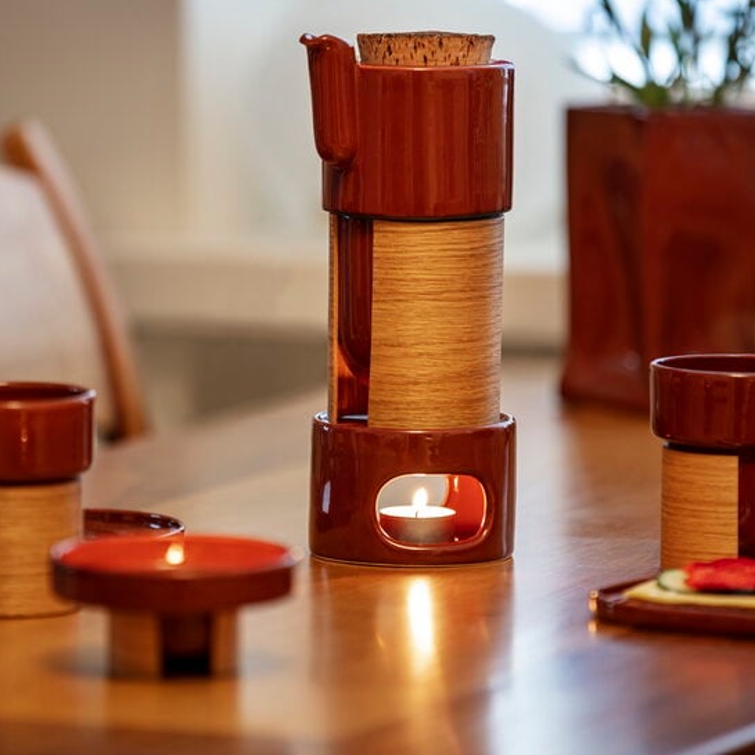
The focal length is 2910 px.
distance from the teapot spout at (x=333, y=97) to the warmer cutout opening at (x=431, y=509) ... 0.2 m
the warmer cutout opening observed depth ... 1.5 m
